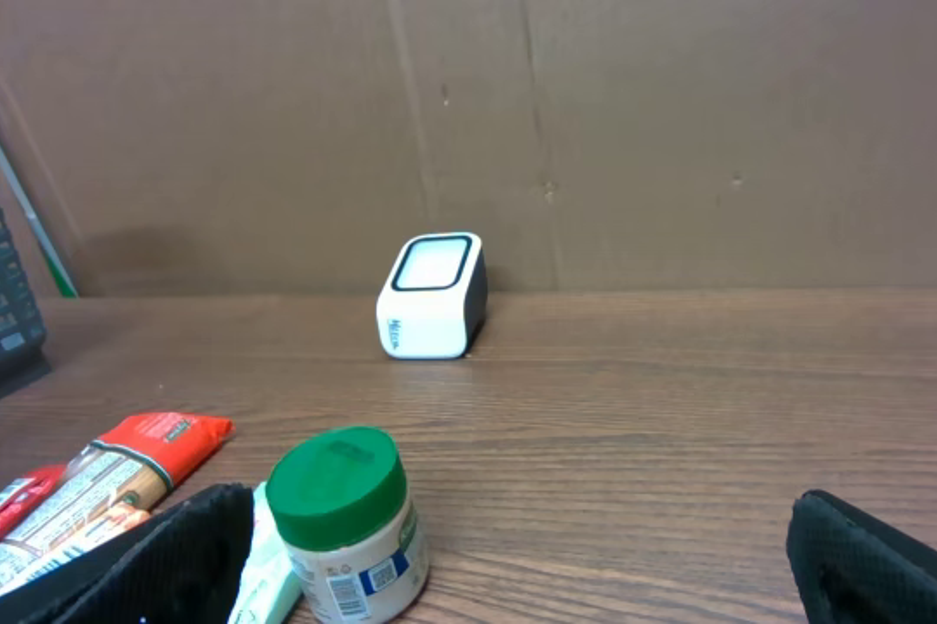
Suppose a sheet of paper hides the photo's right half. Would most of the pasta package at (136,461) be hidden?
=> no
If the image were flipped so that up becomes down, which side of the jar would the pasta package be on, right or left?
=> left
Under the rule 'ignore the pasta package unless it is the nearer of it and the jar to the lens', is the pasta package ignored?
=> yes
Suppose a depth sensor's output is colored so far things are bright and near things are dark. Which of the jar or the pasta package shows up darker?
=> the jar
